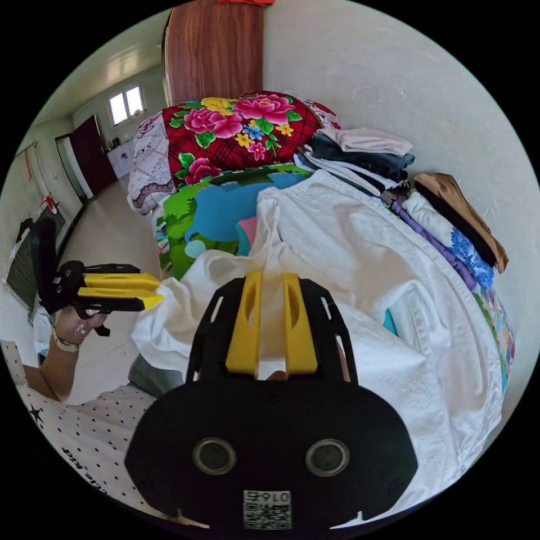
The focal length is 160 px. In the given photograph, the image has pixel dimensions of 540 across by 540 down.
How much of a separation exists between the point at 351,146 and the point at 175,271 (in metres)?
0.717

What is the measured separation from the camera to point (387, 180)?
1.429 feet

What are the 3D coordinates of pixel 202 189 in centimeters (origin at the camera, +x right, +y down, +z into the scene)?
(-26.1, -32.0, 51.5)

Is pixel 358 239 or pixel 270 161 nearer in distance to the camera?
pixel 358 239

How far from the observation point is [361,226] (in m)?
0.365

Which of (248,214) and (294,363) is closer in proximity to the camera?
(294,363)

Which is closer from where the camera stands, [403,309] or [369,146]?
[403,309]

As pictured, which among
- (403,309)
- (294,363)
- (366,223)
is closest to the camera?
(294,363)

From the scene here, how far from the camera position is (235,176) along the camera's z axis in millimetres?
578

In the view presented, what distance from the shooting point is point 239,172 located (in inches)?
23.63

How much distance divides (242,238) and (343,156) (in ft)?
1.727

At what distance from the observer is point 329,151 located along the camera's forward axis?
515 millimetres

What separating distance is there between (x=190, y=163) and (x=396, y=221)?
78.9 cm

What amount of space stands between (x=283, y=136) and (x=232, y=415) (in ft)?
3.059

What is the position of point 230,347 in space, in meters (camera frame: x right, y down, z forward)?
(-0.019, 0.033, 0.067)

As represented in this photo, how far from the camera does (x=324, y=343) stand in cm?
6.8

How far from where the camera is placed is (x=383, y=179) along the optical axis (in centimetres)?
43.6

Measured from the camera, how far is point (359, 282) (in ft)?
0.949

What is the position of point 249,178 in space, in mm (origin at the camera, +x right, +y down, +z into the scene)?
(-93, -391, 574)

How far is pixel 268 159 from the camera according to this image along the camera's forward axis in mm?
628

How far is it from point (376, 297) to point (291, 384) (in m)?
0.266

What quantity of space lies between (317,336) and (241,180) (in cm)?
64.7

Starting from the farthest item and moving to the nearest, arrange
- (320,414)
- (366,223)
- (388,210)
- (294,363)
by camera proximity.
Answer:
(388,210)
(366,223)
(294,363)
(320,414)
